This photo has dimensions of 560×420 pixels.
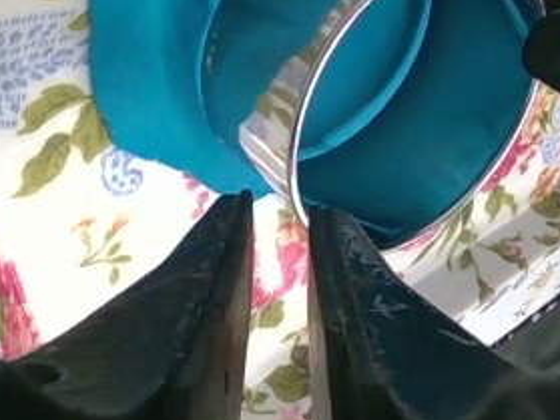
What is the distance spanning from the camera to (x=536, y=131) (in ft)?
0.952

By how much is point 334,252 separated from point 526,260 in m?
0.209

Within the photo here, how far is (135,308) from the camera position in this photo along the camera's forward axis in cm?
9.6

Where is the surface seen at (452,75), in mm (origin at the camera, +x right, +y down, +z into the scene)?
(43, -33, 211)

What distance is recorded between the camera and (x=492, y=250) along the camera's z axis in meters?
0.308

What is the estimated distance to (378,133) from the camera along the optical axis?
0.717 ft

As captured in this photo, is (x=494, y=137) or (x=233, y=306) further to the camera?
(x=494, y=137)

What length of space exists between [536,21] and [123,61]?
0.275ft

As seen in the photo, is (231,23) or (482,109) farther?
(482,109)

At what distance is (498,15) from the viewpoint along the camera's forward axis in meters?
0.192

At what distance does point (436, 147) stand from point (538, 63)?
0.046 metres

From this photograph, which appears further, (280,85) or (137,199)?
(137,199)

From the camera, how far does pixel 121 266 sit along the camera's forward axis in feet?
0.682

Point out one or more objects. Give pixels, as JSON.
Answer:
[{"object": "metal ring", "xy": [326, 55]}]

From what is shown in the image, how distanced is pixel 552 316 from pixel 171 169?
0.249 meters

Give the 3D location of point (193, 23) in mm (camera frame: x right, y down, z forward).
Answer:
(-18, -38, 173)

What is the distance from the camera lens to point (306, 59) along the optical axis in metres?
0.157

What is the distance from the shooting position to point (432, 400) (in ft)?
0.224
